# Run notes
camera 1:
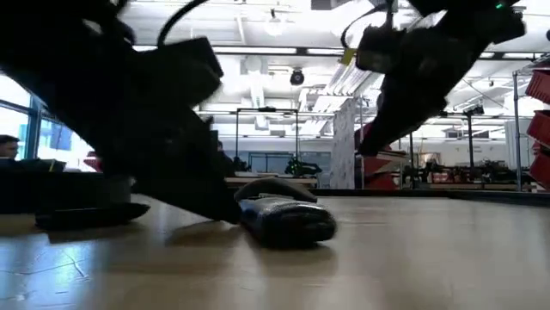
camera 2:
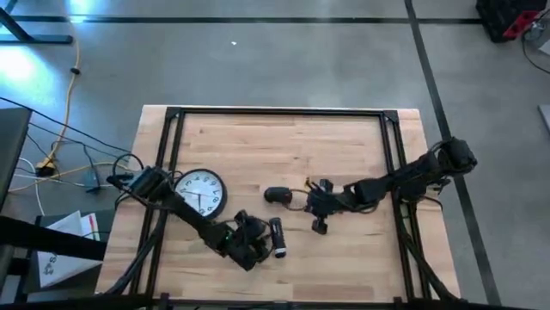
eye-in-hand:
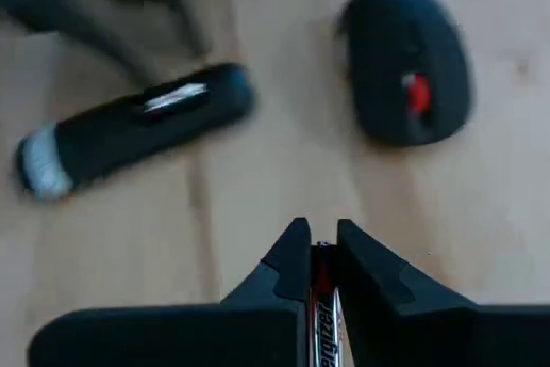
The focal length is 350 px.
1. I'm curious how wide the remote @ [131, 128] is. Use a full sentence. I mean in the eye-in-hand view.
Side to side, the width of the remote @ [131, 128] is about 3.5 cm.
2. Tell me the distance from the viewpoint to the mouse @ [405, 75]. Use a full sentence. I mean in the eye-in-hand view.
The image puts the mouse @ [405, 75] at a depth of 16.3 cm.
